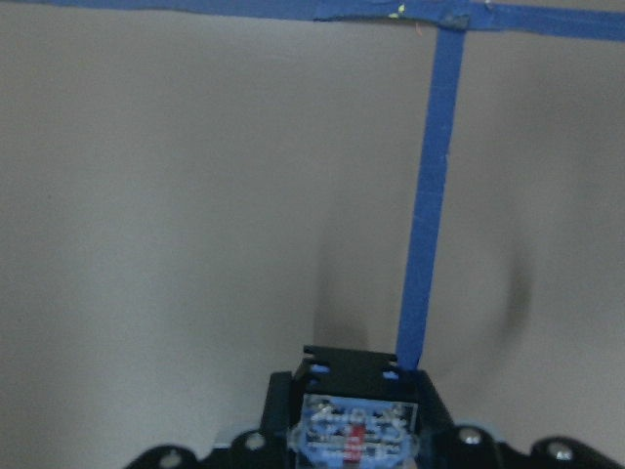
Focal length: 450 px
Q1. How far away does the spot at pixel (10, 142) sit from the point where this was shot in inches? Roughly is fine. Leave out the unit.
A1. 8

Q2. Determine whether the spot at pixel (557, 395) is located at a distance greater than 4.4 in from the camera. Return a boolean.
A2. True

Q3. What's the distance between the spot at pixel (381, 319) and the spot at pixel (134, 121) in inches? Roughly is fine. Leave out the unit.
A3. 5

Q4. Estimate how far from the lens the spot at pixel (428, 447) is. [inches] Roughly is fine. Leave out the unit.
A4. 5

Q5. Looking at this photo, what's the depth of the spot at pixel (99, 48) in inches? Roughly is fine. Leave out the unit.
A5. 7

Q6. Depth to the spot at pixel (381, 319), please. [inches] Roughly is fine. Leave out the unit.
A6. 7

Q7. What's the distance from my viewpoint to the spot at pixel (24, 89) in inches? Roughly is fine. Leave out the unit.
A7. 7

